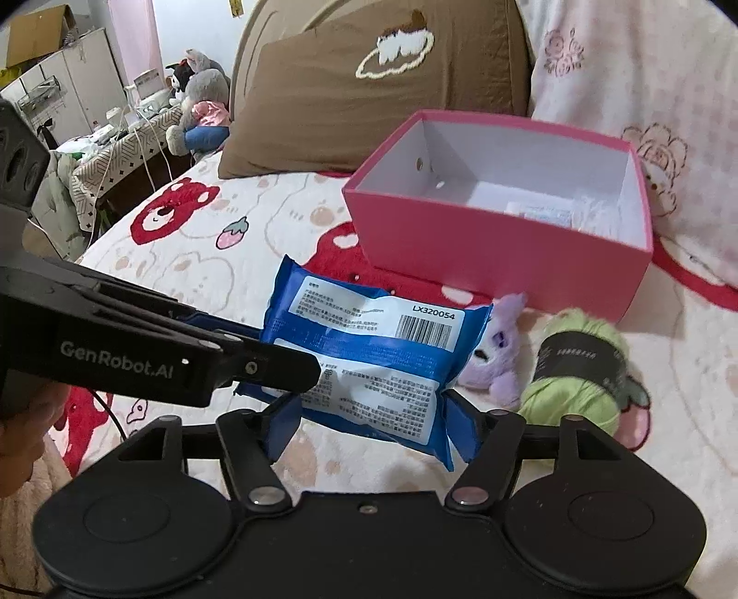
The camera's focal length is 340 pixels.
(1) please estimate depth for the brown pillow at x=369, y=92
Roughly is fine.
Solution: Roughly 46 centimetres.
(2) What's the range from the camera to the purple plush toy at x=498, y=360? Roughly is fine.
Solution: Roughly 26 centimetres.
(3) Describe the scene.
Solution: A black gripper holds a blue and white packet above a bed with a patterned cover. A pink open box, a purple plush toy and a ball of green yarn are on the bed, with a brown pillow behind them. A cluttered table and more plush toys are in the background.
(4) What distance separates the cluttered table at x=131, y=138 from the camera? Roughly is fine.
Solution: Roughly 92 centimetres.
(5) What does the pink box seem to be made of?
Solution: It seems to be made of cardboard.
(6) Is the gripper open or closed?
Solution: The gripper is partly open, with its jaws closed around a packet.
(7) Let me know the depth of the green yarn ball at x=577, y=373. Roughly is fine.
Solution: Roughly 19 centimetres.
